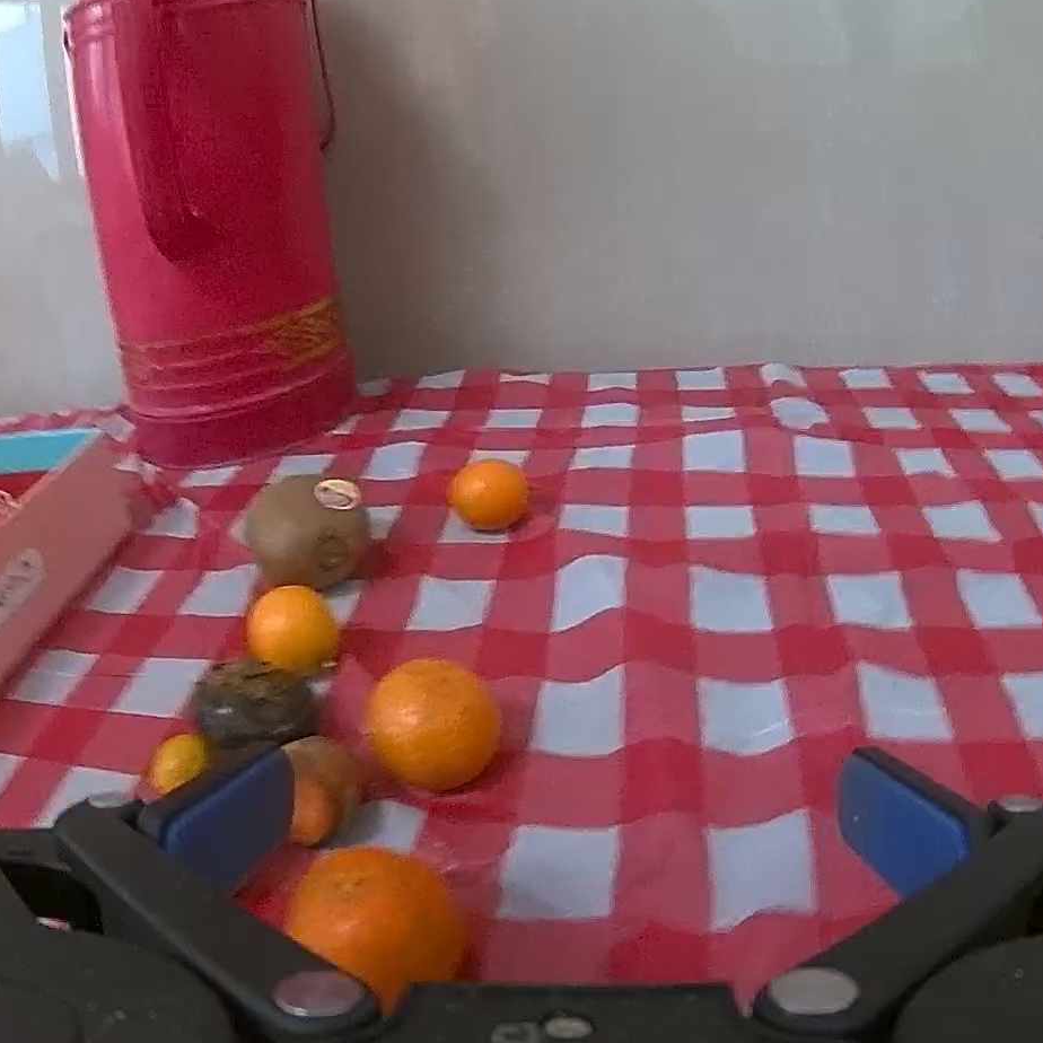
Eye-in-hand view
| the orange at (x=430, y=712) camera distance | 23.9 cm. |
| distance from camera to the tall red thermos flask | 34.8 cm. |
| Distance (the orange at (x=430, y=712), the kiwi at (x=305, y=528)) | 12.9 cm. |
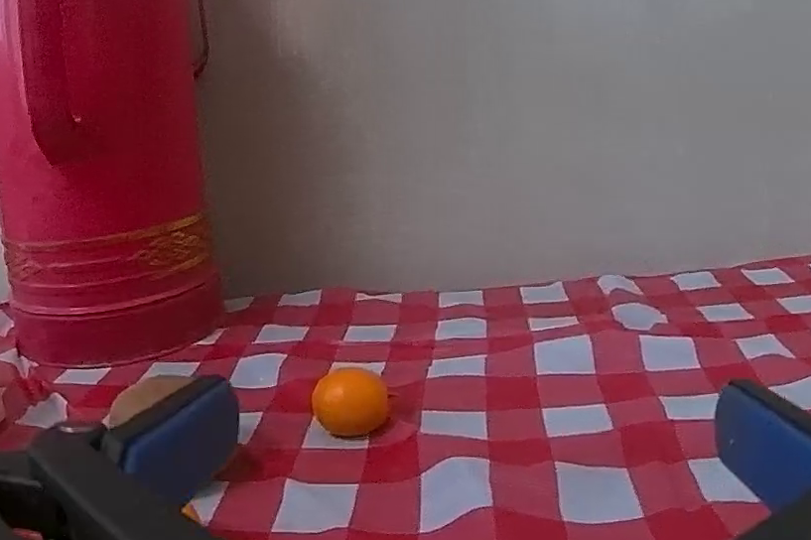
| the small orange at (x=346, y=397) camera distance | 32.5 cm. |
